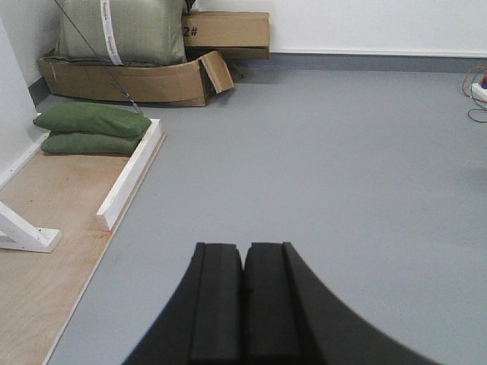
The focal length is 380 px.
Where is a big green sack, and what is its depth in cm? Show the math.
Location: (68, 117)
Edges: (39, 114), (150, 122)
Size in pixels = sqrt((150 - 39)^2 + (122 - 114)^2) = 111 px
Actual size ≈ 47.6 cm
Distance from the camera = focal length * actual size / size in pixels = 380 * 47.6 / 111 = 163.0 cm
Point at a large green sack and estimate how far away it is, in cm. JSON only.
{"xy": [148, 33], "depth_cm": 185.3}
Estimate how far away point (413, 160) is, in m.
1.66
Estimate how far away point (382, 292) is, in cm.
113.4
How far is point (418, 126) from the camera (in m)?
1.89
